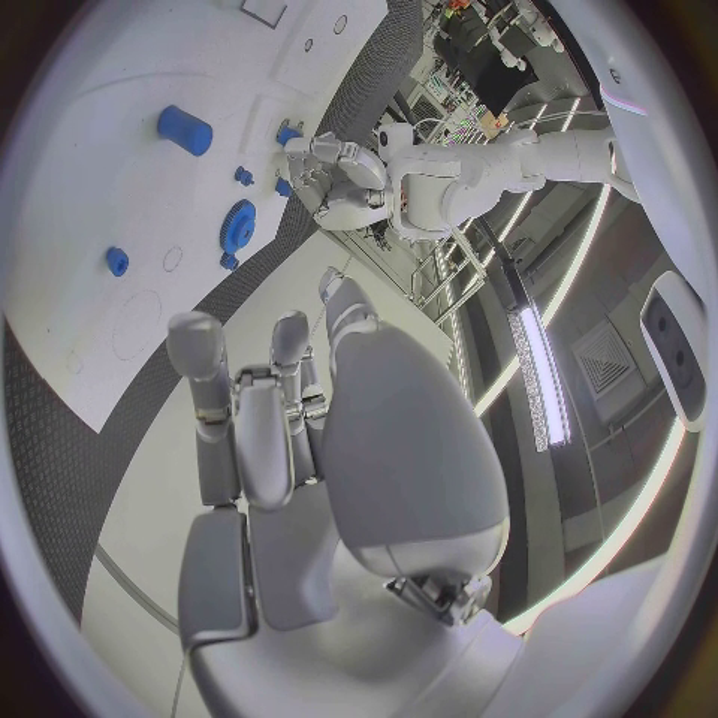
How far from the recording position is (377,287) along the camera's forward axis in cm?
121.7

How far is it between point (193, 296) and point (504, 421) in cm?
287.2

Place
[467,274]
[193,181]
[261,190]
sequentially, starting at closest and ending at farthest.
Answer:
[193,181]
[261,190]
[467,274]

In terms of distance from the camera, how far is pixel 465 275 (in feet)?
9.922

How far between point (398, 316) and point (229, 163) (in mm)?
1159

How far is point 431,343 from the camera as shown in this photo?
1.274 metres

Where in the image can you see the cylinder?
(186,130)

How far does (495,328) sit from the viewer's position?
2286mm

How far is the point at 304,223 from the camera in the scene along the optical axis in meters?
0.538

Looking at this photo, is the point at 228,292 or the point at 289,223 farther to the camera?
the point at 289,223

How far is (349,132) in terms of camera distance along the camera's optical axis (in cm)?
36.5

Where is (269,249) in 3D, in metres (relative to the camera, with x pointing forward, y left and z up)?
(0.417, 0.189, 0.204)

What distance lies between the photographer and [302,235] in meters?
0.601

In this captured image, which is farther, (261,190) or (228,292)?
(228,292)

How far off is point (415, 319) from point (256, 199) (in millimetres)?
1165

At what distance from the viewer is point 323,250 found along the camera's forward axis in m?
1.190

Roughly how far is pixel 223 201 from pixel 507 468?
2879 millimetres

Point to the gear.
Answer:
(238, 229)

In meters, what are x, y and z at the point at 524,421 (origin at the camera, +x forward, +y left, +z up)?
(1.817, -2.003, -0.574)
